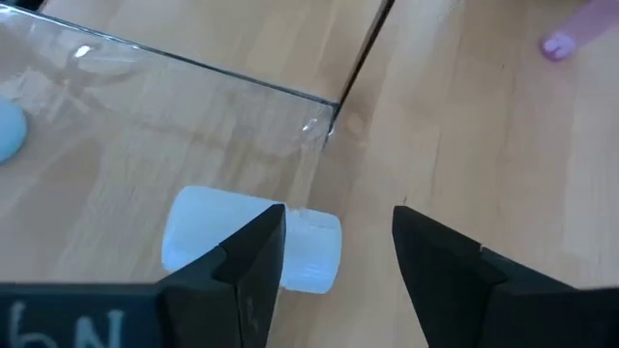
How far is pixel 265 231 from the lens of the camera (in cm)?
8.8

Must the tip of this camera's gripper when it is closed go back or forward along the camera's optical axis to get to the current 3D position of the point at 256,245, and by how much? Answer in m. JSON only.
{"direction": "back", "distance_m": 0.030}

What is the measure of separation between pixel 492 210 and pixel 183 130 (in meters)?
0.194

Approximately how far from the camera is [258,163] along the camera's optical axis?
0.184 meters

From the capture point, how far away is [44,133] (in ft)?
0.570

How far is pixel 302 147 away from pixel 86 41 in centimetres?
14.8

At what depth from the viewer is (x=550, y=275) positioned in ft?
0.620

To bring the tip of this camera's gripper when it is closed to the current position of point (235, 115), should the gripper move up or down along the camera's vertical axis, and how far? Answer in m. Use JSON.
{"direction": "up", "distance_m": 0.054}

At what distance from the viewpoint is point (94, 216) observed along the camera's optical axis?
0.165 meters

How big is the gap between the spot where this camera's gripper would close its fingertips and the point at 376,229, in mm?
81

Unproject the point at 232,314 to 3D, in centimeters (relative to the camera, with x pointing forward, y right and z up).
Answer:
(6.0, -1.5, -2.7)

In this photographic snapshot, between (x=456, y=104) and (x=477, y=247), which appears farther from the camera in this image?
(x=456, y=104)

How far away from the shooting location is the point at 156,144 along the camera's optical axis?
0.586 feet

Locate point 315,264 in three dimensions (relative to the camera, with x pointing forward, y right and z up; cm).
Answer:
(12.5, 0.3, -3.6)

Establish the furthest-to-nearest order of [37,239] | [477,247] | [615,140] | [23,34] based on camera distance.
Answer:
[615,140] → [23,34] → [37,239] → [477,247]

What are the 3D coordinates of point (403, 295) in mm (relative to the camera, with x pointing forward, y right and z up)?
(176, 54, -68)

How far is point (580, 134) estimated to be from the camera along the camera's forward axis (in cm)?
21.5

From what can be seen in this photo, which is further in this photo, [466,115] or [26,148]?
[466,115]

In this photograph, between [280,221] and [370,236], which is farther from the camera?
[370,236]

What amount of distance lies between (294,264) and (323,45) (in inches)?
5.86

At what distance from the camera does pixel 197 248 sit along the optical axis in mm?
116

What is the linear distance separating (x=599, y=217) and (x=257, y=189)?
0.721 ft

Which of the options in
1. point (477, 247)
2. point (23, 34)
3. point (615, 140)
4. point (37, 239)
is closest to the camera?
point (477, 247)

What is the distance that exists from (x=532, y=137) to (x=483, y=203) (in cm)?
6.2

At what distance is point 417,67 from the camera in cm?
21.3

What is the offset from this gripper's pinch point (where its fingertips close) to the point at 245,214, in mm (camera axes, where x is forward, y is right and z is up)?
(17, -36, 2)

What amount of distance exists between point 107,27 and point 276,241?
0.192 meters
